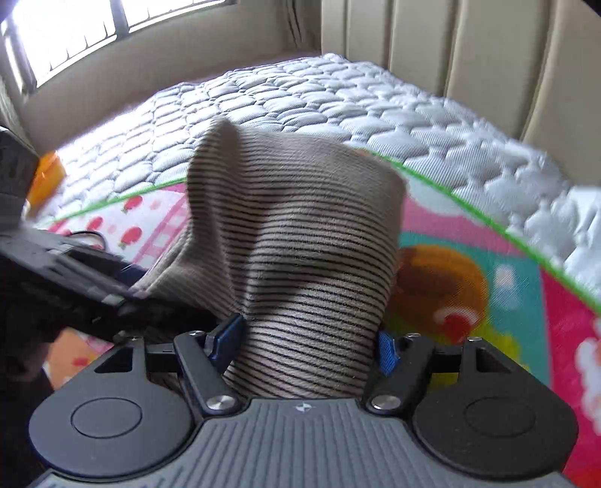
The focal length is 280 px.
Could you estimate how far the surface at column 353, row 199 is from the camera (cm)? 13.2 centimetres
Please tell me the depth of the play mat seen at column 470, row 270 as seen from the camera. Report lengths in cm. 20.1 centimetres
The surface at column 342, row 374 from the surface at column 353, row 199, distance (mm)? 80 millimetres
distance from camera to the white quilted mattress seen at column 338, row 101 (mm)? 442 millimetres
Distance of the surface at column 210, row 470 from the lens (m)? 0.037 metres
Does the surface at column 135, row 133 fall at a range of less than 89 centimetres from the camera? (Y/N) Y
